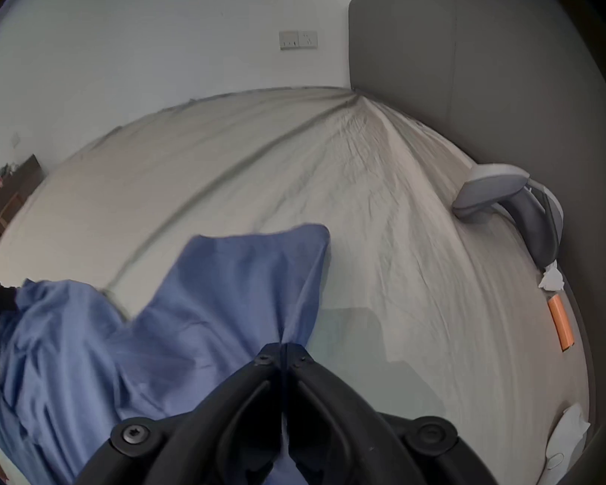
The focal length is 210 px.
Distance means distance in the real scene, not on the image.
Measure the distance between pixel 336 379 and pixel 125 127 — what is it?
1371mm

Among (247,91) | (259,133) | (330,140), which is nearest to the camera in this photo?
(330,140)

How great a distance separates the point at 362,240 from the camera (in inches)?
7.75

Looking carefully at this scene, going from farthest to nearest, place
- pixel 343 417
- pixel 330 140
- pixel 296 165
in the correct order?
pixel 330 140, pixel 296 165, pixel 343 417

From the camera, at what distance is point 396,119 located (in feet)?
1.58

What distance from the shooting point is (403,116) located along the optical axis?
1.672 feet

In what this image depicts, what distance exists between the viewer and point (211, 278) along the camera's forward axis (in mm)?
162

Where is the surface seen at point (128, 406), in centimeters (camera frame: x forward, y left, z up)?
(8.6, 12.6, -12.0)

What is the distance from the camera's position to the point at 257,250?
0.589 ft

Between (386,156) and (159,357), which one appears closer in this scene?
(159,357)

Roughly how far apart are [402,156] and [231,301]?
0.34 m

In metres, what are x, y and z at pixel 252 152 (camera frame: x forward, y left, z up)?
(0.328, 0.081, 0.151)

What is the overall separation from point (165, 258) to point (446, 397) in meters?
0.28

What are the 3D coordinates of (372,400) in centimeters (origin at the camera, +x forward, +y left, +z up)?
(10.8, -4.8, -10.0)

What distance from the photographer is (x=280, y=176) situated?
27.3 cm

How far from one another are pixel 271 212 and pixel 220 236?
2.36 inches

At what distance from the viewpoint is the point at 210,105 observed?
0.70 metres

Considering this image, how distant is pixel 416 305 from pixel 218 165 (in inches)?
12.76

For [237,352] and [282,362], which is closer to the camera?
[282,362]

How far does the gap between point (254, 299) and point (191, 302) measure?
5.1 cm

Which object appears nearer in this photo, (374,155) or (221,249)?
(221,249)

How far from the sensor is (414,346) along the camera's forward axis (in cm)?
12.9

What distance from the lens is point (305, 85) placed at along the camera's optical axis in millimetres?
892
